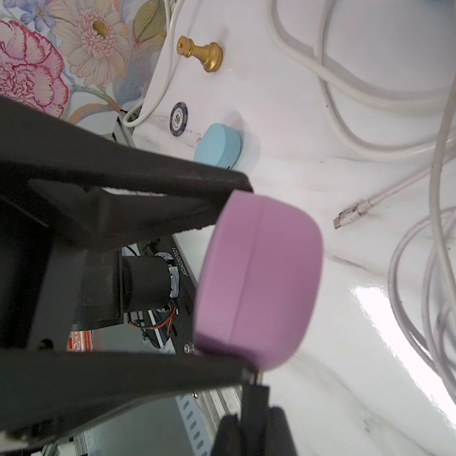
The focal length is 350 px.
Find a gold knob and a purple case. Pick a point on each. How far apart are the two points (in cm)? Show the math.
Gold knob: pixel (201, 54), depth ≈ 37.8 cm
Purple case: pixel (260, 281), depth ≈ 7.8 cm
Gap across the image ≈ 19.9 cm
Depth gap = 37.8 − 7.8 = 30.0 cm
Total distance = √(gap across the image² + depth gap²) = √(19.9² + 30.0²) = 36.0 cm
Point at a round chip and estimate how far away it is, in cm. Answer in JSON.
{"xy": [178, 119], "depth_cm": 45.0}
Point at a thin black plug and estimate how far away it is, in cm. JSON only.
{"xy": [254, 400], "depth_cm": 8.5}
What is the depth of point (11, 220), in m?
0.11
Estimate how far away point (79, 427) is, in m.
0.10
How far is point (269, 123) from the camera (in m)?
0.33
